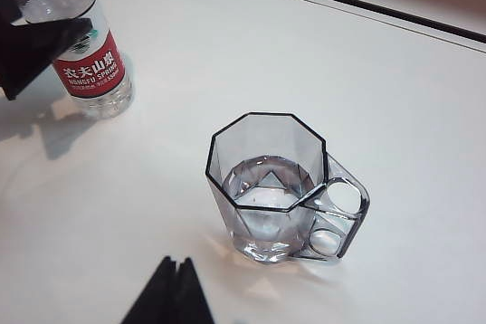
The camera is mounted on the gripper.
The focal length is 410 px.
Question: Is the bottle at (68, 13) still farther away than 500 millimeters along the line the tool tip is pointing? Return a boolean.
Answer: False

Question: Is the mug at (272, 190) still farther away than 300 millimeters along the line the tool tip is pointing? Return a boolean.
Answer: False

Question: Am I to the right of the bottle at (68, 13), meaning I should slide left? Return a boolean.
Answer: True

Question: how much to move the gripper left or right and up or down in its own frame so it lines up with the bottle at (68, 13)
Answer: It's 122 millimeters to the left and 26 millimeters down.

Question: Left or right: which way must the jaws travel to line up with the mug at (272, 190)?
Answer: From what I can see, right.

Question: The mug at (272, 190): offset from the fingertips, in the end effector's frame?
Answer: Using the gripper's own axes, the move from the fingertips to the mug at (272, 190) is 51 millimeters to the right, 154 millimeters down and 202 millimeters forward.

